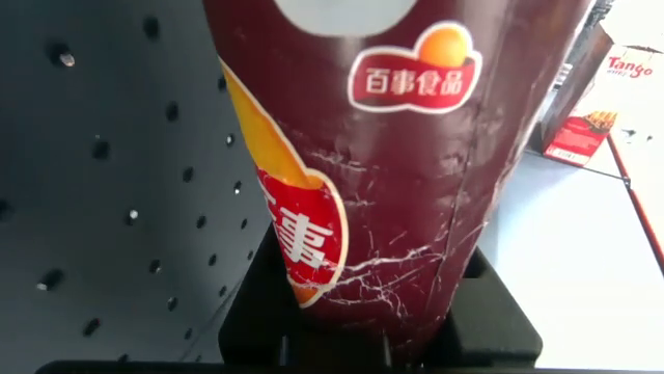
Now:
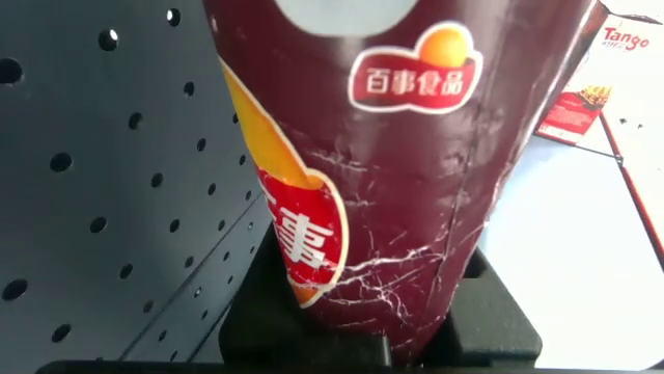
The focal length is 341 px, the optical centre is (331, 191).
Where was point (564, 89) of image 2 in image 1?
[571, 114]
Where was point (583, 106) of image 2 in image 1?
[589, 130]
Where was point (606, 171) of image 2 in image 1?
[612, 194]
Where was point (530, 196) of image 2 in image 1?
[536, 215]
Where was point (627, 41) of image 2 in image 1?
[631, 69]
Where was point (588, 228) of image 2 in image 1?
[593, 247]
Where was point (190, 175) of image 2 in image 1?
[221, 180]
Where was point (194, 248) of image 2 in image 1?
[218, 246]
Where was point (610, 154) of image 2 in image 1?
[617, 176]
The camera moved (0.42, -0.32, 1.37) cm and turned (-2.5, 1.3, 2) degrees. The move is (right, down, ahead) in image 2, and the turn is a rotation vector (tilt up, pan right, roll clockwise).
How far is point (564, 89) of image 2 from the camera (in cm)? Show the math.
Same point in image 1: (571, 114)
Lens distortion: small
With the camera's turn undone = (571, 114) rotated by (2.5, -1.3, -2) degrees = (559, 91)
Disparity in x = 559 - 564 = -5 px, too small to triangulate
Estimated depth ≈ 34.6 cm
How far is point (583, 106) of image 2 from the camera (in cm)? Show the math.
Same point in image 1: (589, 130)
Lens distortion: small
With the camera's turn undone = (589, 130) rotated by (2.5, -1.3, -2) degrees = (577, 107)
Disparity in x = 577 - 583 = -6 px, too small to triangulate
Estimated depth ≈ 35.1 cm
